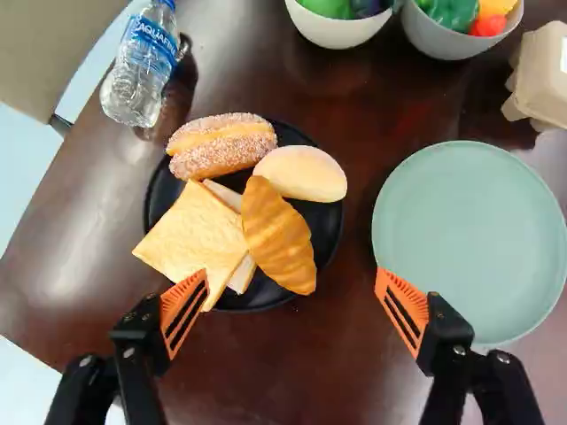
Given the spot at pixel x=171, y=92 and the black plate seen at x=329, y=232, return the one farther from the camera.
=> the spot at pixel x=171, y=92
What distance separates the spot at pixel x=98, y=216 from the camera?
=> ~11.4 inches
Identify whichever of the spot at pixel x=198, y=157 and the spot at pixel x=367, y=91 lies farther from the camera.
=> the spot at pixel x=367, y=91
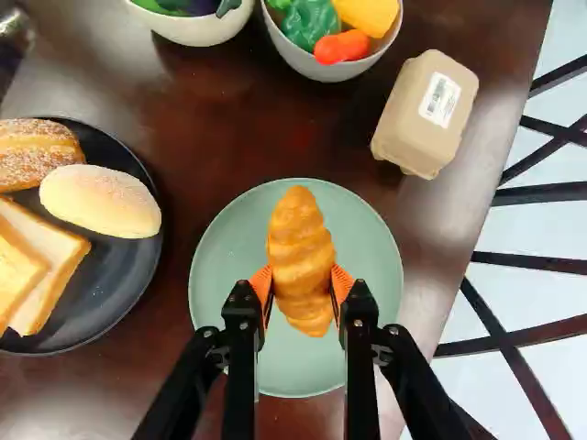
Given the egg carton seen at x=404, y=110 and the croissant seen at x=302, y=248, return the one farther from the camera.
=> the egg carton
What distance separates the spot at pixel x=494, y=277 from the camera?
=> ~44.1 inches
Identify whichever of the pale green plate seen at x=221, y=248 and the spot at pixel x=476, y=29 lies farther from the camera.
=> the spot at pixel x=476, y=29
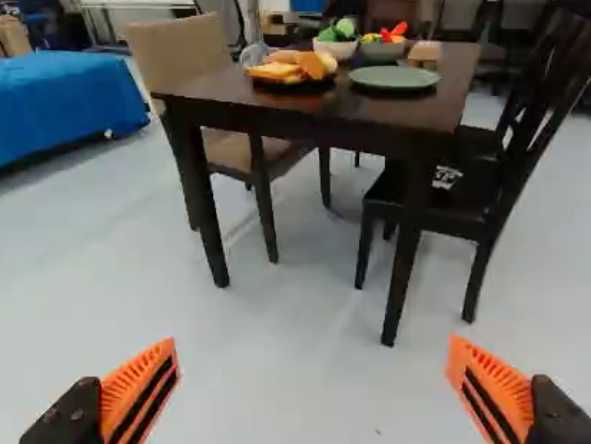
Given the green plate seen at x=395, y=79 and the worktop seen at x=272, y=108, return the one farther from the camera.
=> the green plate
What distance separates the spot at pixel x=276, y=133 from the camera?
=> ~34.5 inches
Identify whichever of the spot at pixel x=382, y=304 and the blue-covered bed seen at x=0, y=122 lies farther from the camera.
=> the blue-covered bed seen at x=0, y=122
